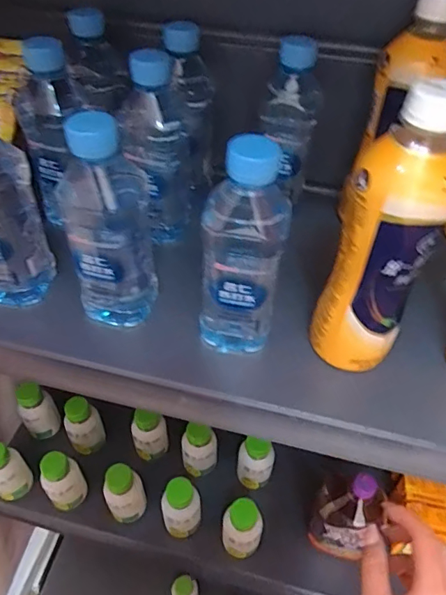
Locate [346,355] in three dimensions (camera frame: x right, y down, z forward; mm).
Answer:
(96, 45, 364)

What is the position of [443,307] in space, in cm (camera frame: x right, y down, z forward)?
(22.3, 1.0, 47.3)

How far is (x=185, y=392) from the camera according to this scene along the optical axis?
14.47 inches

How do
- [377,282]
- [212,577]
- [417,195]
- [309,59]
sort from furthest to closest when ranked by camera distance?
[212,577] → [309,59] → [377,282] → [417,195]

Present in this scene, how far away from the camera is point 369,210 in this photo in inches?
10.99

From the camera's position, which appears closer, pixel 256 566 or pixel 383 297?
pixel 383 297

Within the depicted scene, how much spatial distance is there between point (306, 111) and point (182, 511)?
0.572 m

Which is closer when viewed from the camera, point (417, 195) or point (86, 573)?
point (417, 195)

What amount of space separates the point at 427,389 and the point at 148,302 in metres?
0.287

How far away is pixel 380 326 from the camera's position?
0.342 meters

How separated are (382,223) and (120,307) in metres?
0.229

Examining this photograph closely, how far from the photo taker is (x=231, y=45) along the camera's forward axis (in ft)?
1.480

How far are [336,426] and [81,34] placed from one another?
1.369ft

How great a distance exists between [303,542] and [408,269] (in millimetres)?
646

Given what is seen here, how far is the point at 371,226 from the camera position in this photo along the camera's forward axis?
0.284 metres

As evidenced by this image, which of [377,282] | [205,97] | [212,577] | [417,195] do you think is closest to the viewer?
[417,195]

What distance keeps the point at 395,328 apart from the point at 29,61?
363mm

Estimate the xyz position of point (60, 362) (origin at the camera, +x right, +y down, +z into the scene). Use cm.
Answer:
(-13.5, 5.4, 38.8)

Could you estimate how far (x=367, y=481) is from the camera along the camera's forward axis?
633 millimetres

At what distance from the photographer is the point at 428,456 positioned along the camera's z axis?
350 mm

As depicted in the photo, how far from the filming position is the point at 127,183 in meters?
0.363

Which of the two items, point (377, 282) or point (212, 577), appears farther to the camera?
point (212, 577)

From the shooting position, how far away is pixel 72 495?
2.471 ft
